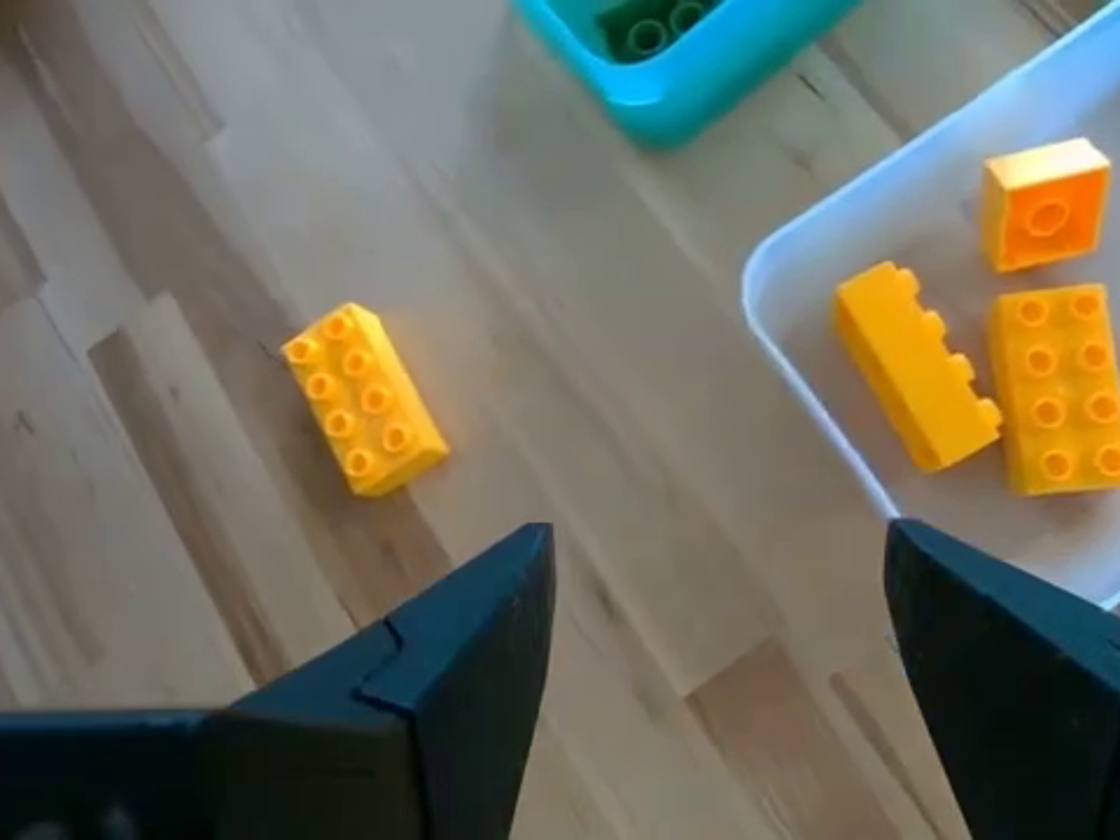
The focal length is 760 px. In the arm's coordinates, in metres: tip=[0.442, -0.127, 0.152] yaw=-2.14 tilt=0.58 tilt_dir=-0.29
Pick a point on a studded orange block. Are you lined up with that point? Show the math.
Studded orange block: pixel (379, 430)
Where the gripper would land: (769, 566)
Gap right in the picture ≈ -0.134 m
Gap up in the picture ≈ 0.046 m
Picture right, in the arm's axes = (cos(yaw), sin(yaw)) = (cos(-2.14), sin(-2.14)) = (-0.539, -0.842)
Picture up, in the arm's axes = (-sin(yaw), cos(yaw)) = (0.842, -0.539)
Move = gap right · picture right + gap up · picture up = -0.134 · (-0.539, -0.842) + 0.046 · (0.842, -0.539) = (0.111, 0.088) m
New position = tip + move = (0.442, -0.127) + (0.111, 0.088) = (0.553, -0.039) m
Length of the move = √(0.111² + 0.088²) = 0.142 m
Lined up (within 0.02 m)? 0.142 ≥ 0.02, so no
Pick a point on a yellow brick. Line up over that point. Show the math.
Yellow brick: pixel (1069, 451)
Where the gripper would land: (769, 566)
Gap right in the picture ≈ 0.093 m
Gap up in the picture ≈ 0.033 m
Picture right, in the arm's axes = (cos(yaw), sin(yaw)) = (cos(-2.14), sin(-2.14)) = (-0.539, -0.842)
Picture up, in the arm's axes = (-sin(yaw), cos(yaw)) = (0.842, -0.539)
Move = gap right · picture right + gap up · picture up = 0.093 · (-0.539, -0.842) + 0.033 · (0.842, -0.539) = (-0.022, -0.096) m
New position = tip + move = (0.442, -0.127) + (-0.022, -0.096) = (0.420, -0.223) m
Length of the move = √((-0.022)² + (-0.096)²) = 0.098 m
Lined up before moving (within 0.02 m)? 0.098 ≥ 0.02, so no
